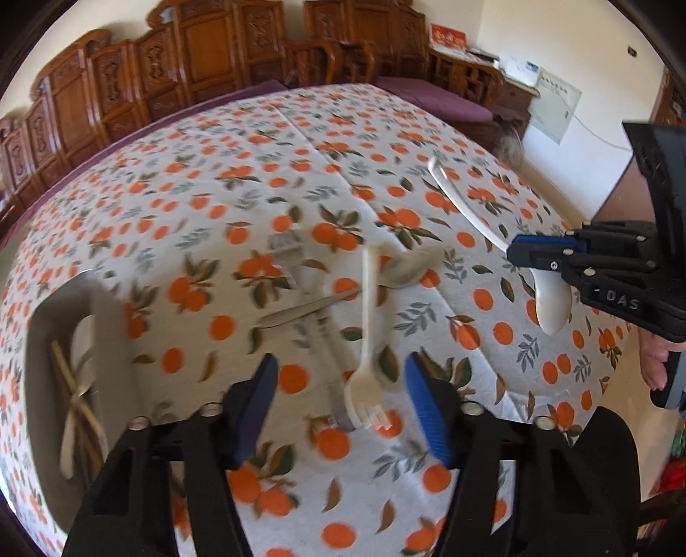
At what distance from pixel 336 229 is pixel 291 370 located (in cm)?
13.5

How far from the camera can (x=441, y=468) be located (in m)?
0.137

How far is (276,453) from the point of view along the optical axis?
0.140m

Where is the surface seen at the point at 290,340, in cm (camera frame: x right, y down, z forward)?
(-3.7, 3.5, 18.3)

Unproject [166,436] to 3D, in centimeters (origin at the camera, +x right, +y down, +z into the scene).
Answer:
(-5.4, 4.5, 5.9)

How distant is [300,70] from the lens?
2.399ft

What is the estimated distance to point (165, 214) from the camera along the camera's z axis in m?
0.250

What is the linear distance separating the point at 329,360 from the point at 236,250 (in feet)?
0.430

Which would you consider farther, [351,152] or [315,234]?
[351,152]

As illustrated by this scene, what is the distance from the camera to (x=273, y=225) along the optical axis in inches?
9.49

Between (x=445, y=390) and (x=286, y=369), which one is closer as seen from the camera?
(x=445, y=390)

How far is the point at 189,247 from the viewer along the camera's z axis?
225 millimetres

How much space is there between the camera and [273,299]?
200 millimetres

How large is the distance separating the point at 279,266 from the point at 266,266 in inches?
0.93

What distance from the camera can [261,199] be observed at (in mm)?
262

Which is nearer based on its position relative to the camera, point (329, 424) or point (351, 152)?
point (329, 424)

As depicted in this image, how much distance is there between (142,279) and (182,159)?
0.235m

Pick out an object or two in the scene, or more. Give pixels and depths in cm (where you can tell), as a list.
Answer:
- white long-handled plastic spoon (463, 201)
- grey open-topped box (106, 326)
- cream plastic fork (366, 342): 18.4 cm
- tabletop (214, 179): 28.4 cm
- steel spoon (409, 270): 22.0 cm
- blurred steel fork (327, 361): 17.5 cm
